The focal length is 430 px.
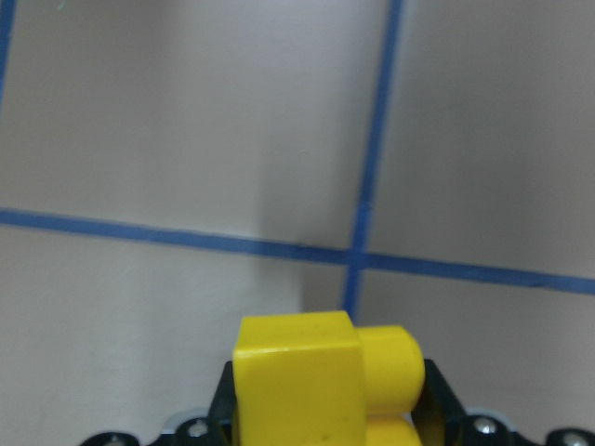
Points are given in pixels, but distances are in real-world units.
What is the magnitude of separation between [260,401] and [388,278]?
0.521 feet

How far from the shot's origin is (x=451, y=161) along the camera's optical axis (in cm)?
26.8

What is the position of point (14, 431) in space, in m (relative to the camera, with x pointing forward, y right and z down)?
(0.266, -0.178, 0.129)

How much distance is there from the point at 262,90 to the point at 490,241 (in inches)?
6.68

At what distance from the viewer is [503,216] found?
269mm

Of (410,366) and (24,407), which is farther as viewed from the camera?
(24,407)

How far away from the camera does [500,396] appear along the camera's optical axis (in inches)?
10.66

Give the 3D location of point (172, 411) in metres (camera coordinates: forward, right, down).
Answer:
(0.267, -0.079, 0.116)

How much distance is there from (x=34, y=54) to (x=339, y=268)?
0.23 m

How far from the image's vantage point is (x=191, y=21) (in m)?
0.26

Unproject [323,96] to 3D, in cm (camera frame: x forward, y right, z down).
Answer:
(26.6, 1.5, -8.0)

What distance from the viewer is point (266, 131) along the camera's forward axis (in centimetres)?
26.6

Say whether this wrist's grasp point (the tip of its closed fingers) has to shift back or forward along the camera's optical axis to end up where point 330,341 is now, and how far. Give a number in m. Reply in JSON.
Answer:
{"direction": "back", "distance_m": 0.032}

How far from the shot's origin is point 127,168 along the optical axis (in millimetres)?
265

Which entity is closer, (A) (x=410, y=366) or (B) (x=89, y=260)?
(A) (x=410, y=366)

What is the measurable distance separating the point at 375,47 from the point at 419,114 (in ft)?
0.16

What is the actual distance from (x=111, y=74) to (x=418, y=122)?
0.19 meters

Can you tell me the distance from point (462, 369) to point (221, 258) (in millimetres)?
166

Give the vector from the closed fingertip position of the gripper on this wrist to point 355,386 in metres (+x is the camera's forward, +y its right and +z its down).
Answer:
(-0.035, 0.004, -0.010)

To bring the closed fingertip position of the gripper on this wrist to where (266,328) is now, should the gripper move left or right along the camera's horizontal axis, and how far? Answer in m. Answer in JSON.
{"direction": "left", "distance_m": 0.023}

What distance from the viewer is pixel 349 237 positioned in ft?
0.88

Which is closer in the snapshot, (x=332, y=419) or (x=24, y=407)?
(x=332, y=419)

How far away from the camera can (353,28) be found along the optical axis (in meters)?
0.27

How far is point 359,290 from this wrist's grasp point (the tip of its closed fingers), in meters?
0.11

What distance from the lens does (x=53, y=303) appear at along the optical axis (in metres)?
0.27
